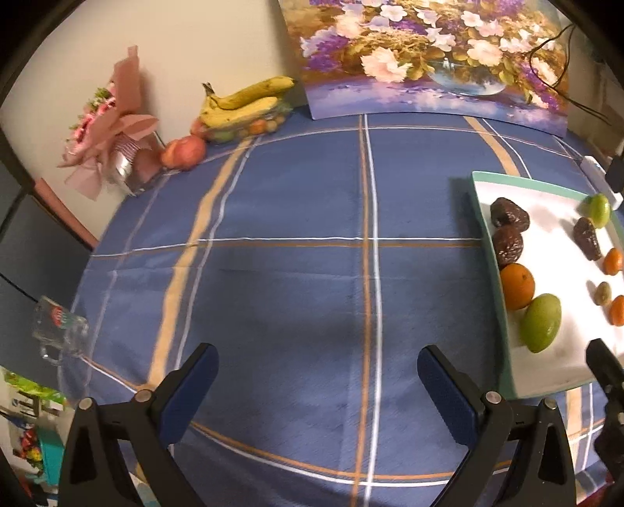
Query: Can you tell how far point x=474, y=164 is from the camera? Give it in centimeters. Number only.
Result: 24.3
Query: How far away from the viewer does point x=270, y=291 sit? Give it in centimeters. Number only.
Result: 22.9
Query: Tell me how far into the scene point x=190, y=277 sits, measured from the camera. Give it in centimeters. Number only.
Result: 26.4
